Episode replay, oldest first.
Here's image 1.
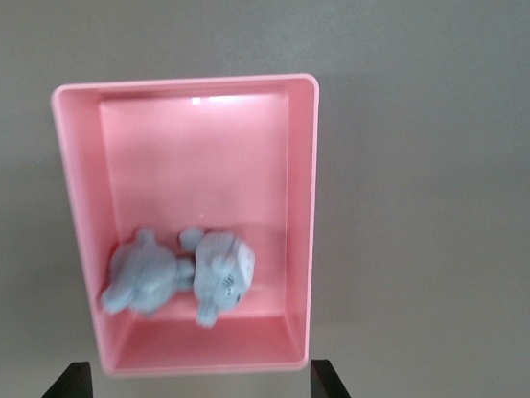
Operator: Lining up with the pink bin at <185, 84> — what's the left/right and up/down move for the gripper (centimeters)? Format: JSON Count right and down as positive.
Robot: {"right_cm": -2.4, "down_cm": -17.2}
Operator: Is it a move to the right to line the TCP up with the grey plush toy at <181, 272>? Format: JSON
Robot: {"value": false}
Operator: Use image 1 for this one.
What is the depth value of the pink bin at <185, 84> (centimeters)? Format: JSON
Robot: {"value_cm": 33.8}
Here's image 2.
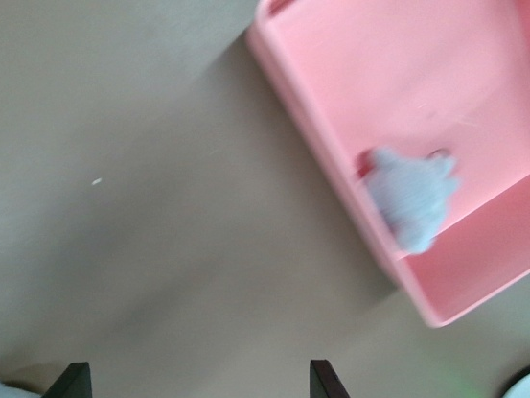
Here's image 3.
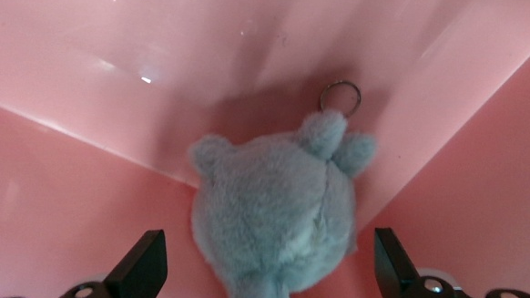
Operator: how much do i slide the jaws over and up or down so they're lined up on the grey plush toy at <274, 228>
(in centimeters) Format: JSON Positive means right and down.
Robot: {"right_cm": 0.2, "down_cm": -0.2}
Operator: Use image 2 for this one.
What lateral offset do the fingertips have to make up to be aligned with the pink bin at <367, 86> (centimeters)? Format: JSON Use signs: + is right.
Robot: {"right_cm": 14.8}
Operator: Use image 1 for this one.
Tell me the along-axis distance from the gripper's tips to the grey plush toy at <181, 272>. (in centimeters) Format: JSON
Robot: {"value_cm": 29.4}
